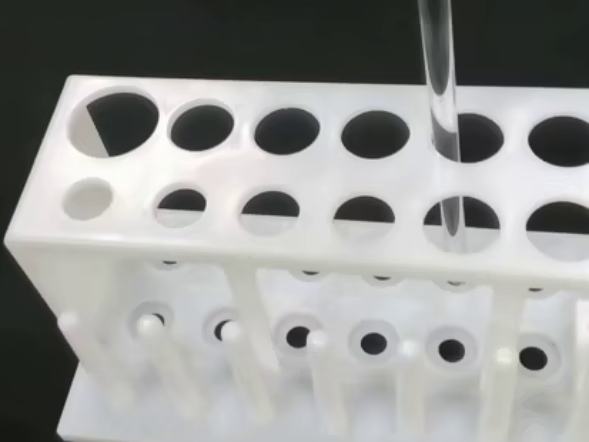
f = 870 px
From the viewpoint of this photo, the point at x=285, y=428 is 30.8cm away.
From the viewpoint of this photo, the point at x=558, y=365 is 31.1cm away.
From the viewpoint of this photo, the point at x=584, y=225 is 35.0cm away.
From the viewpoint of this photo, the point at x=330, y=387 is 28.0cm away.
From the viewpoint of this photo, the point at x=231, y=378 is 32.1cm away.
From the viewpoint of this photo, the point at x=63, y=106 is 29.9cm away.
